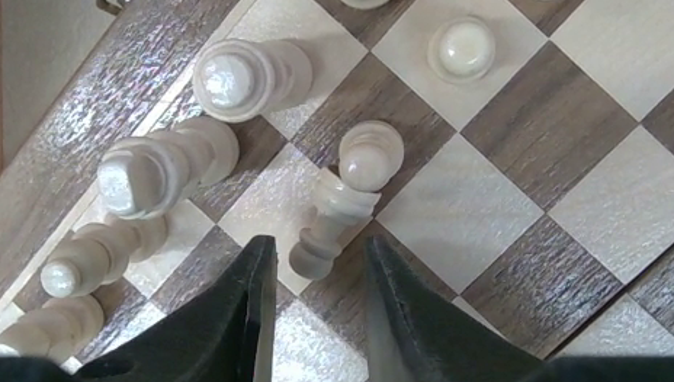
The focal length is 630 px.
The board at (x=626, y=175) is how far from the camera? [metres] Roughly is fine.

About 0.15 m from the camera.

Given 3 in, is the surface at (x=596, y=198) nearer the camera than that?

No

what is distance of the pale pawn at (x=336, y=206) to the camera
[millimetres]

Maybe 151 mm.

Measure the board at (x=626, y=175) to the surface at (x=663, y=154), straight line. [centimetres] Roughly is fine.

Close to 1 cm.

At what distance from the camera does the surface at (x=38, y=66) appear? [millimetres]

Roughly 192 mm from the viewpoint.

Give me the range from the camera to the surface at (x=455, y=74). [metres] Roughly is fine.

0.13 m or so.

